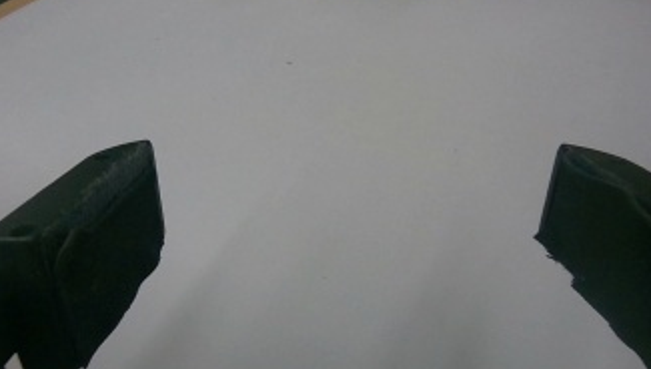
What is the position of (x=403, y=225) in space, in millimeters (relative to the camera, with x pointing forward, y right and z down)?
(185, 33, 17)

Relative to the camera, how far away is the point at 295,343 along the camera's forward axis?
0.511 feet

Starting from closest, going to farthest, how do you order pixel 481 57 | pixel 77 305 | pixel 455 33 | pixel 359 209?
pixel 77 305
pixel 359 209
pixel 481 57
pixel 455 33

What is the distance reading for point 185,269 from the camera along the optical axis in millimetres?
182

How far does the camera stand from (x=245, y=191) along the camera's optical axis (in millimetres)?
209

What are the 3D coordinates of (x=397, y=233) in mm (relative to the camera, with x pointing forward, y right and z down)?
(183, 30, 21)

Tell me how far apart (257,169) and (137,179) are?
138 millimetres

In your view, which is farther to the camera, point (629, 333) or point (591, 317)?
point (591, 317)

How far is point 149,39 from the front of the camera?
32.8cm

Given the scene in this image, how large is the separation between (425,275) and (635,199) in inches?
4.06

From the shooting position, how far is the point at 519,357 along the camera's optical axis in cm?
14.4

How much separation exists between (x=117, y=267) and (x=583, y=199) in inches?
3.35

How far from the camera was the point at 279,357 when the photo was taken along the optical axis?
0.15 meters

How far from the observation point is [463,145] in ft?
0.70

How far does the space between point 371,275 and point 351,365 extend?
36 millimetres

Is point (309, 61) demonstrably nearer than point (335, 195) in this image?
No

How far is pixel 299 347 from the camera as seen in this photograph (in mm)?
154

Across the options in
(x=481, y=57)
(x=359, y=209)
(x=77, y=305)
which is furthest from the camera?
(x=481, y=57)

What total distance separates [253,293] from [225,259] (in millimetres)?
22

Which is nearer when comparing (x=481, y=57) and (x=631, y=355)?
(x=631, y=355)

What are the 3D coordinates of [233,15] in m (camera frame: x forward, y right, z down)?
(0.340, -0.073, -0.133)

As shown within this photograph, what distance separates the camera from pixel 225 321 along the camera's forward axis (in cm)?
16.4

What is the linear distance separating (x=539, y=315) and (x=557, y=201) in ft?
0.27
